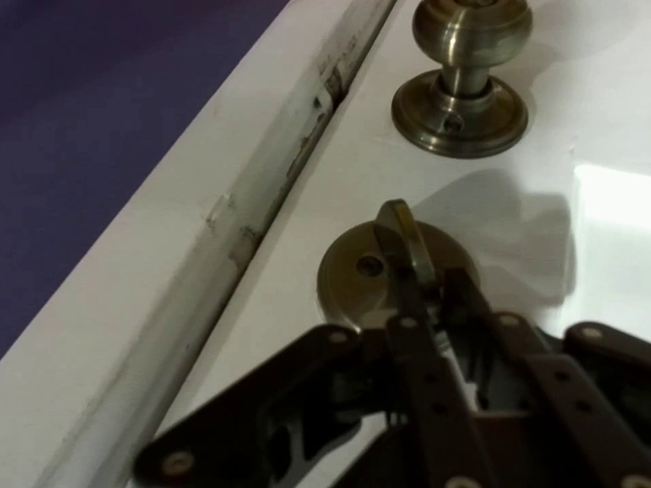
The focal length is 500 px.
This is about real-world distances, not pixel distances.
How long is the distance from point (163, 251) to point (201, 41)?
18.6cm

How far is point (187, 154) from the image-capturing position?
222 mm

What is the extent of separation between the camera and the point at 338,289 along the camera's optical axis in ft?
0.62

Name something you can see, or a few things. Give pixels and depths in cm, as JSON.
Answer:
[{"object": "brass-toned deadbolt", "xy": [340, 277], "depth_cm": 19.3}]

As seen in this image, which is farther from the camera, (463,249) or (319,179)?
(319,179)

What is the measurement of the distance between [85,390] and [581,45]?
1.067 ft

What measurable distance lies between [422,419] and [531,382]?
0.085 feet

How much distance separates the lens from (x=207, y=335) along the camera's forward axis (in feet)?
0.64

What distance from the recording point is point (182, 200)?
205 mm

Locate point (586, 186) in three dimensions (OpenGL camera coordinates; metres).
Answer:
(0.128, 0.028, -0.240)

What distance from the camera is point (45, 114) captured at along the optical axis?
27.8 centimetres

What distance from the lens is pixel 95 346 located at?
0.17m

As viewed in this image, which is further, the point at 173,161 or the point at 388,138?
the point at 388,138

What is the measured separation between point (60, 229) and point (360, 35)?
0.20 meters

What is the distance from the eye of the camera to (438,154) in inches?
9.72

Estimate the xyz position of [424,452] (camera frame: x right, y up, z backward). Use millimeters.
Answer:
(15, -32, -75)

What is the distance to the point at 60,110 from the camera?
27.9cm
